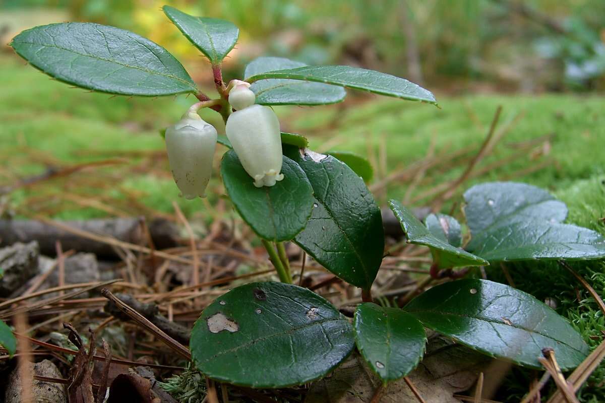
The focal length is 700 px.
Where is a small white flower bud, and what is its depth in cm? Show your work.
Location: (191, 154)
Endpoints: (190, 111), (191, 198)
Apparent size = √((191 − 190)² + (198 − 111)²) = 87 px
Physical size ≈ 1.3 cm
Depth = focal length × physical size ÷ apparent size = 700 × 1.3 ÷ 87 = 10.5 cm
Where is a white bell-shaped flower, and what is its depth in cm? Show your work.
Location: (255, 137)
Endpoints: (238, 85), (271, 185)
Apparent size = √((271 − 238)² + (185 − 85)²) = 105 px
Physical size ≈ 1.5 cm
Depth = focal length × physical size ÷ apparent size = 700 × 1.5 ÷ 105 = 10.0 cm
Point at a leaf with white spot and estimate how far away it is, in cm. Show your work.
Location: (498, 322)
Endpoints: (414, 298), (587, 349)
Apparent size = √((587 − 414)² + (349 − 298)²) = 180 px
Physical size ≈ 2.7 cm
Depth = focal length × physical size ÷ apparent size = 700 × 2.7 ÷ 180 = 10.5 cm
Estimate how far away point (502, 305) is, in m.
0.108
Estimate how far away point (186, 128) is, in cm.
10.4
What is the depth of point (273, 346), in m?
0.103
